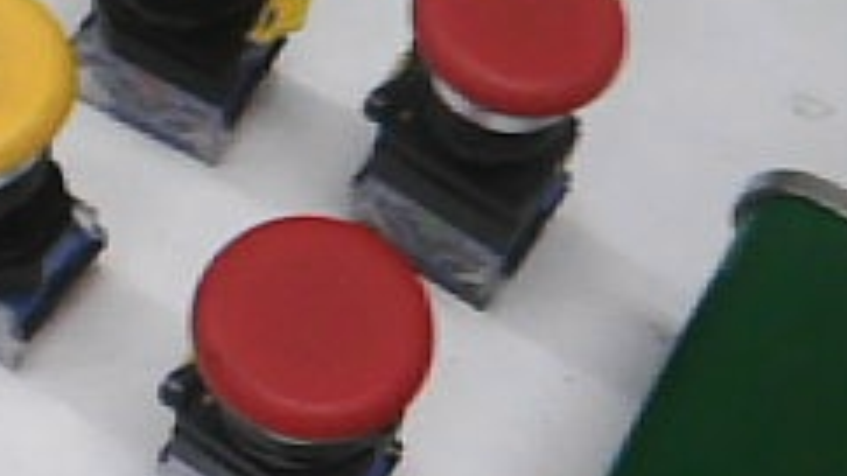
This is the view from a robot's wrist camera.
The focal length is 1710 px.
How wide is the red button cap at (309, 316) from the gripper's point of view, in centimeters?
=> 3.6
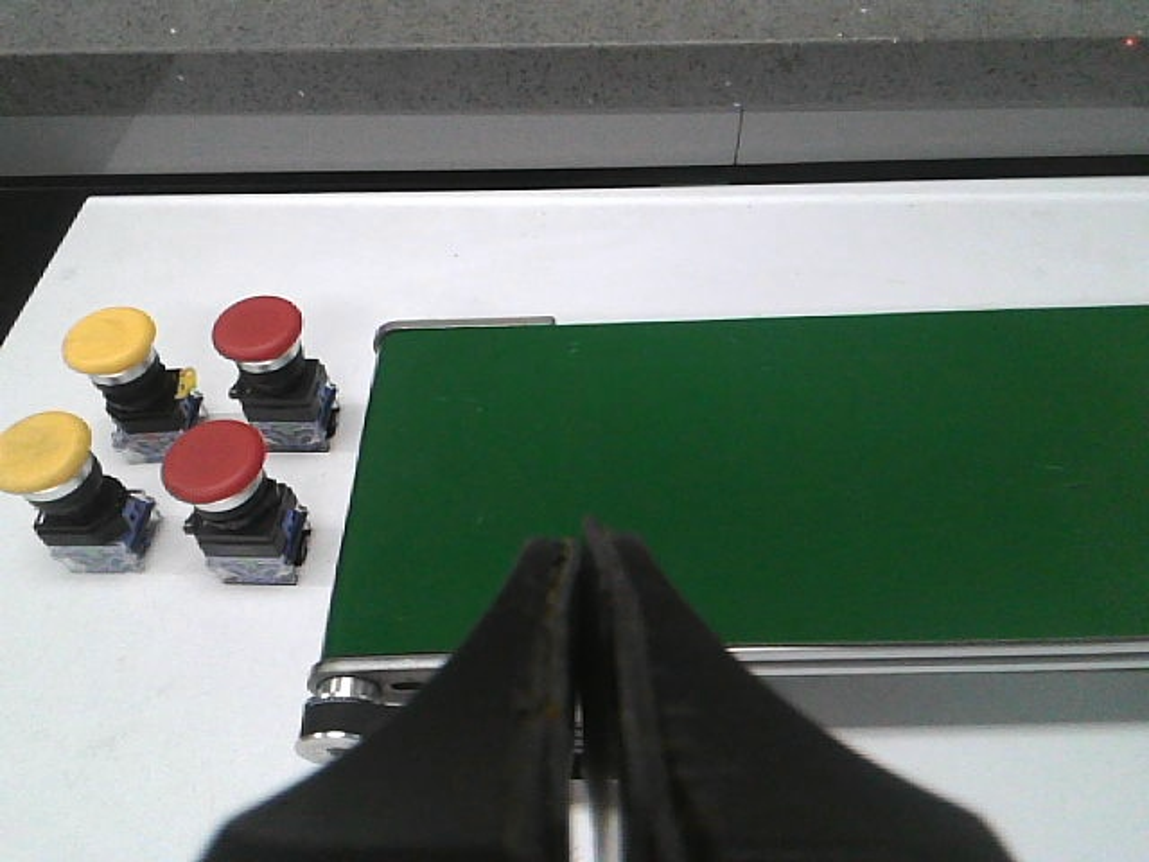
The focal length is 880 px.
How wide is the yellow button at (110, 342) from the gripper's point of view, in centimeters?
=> 3.6
